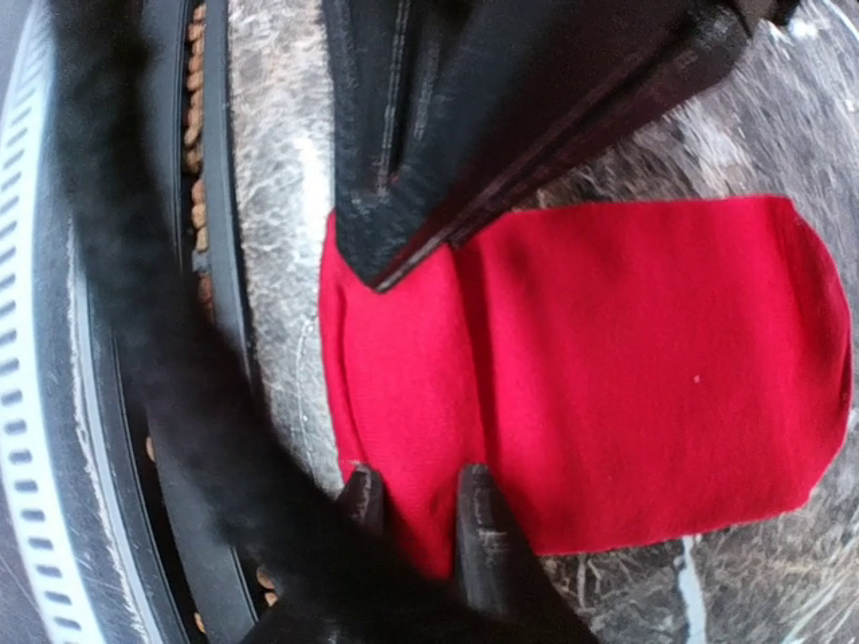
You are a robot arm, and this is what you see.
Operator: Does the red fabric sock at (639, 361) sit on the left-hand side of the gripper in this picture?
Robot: no
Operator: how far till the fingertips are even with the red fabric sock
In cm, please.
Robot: around 2.5 cm
